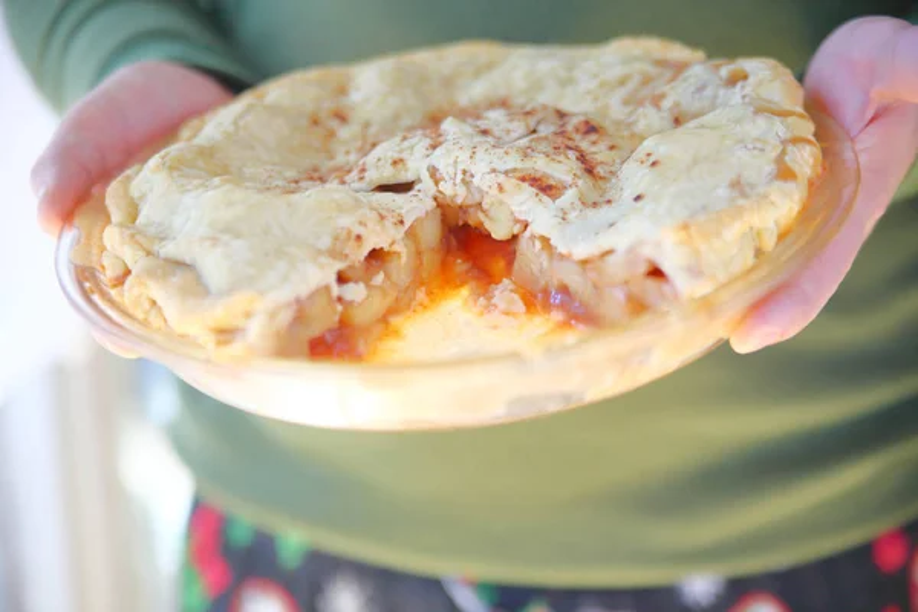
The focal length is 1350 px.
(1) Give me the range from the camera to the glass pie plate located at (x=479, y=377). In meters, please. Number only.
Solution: 0.386
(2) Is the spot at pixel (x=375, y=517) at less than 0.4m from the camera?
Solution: no
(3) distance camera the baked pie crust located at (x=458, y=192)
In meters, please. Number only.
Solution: 0.466
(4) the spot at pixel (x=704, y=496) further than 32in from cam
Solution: no
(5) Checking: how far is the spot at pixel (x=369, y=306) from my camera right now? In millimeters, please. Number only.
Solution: 441
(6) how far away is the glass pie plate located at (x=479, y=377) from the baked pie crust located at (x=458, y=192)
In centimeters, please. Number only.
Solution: 9.9
